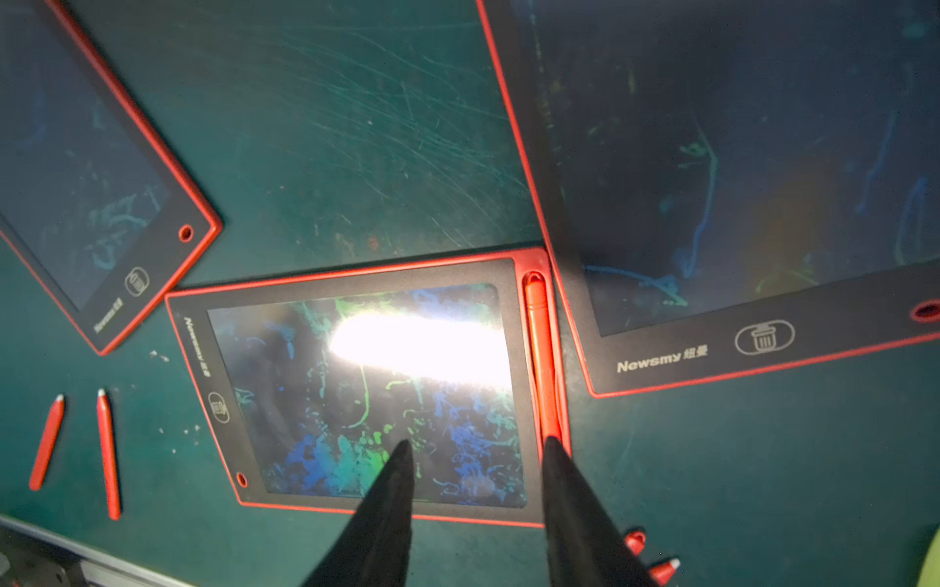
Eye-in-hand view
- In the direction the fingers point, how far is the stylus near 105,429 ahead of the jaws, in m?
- The remaining forward travel before the fingers are even with the stylus near 105,429 is 0.104 m.
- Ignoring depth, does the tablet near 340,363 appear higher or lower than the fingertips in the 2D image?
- In the 2D image, the tablet near 340,363 appears higher than the fingertips.
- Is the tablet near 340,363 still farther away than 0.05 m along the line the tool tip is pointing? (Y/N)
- Y
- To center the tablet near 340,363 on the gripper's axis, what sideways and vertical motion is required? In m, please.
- In the gripper frame, pointing the fingers straight at the tablet near 340,363 calls for a shift of 0.078 m to the left and 0.034 m down.
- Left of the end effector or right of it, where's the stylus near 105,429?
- In this image, the stylus near 105,429 sits on the gripper's left.
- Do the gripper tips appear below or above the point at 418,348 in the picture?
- The gripper tips appear below the point at 418,348 in the picture.
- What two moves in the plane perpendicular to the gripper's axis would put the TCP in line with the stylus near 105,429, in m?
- To center the stylus near 105,429 on the tool axis, the gripper moves 0.270 m to the left and 0.111 m down.
